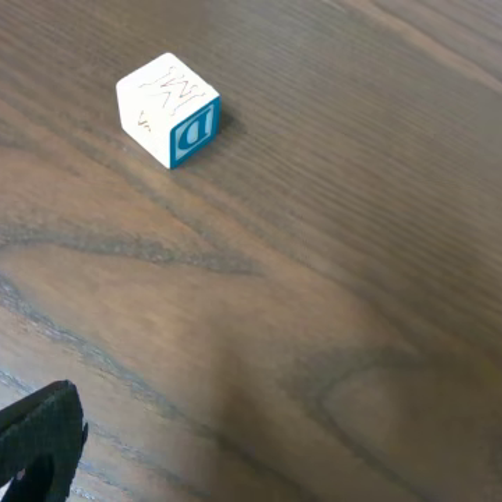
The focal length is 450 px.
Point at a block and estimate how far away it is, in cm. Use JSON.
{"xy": [168, 102], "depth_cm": 17.6}
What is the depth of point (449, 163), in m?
0.245
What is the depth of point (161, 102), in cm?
17.5
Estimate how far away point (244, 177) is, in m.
0.210
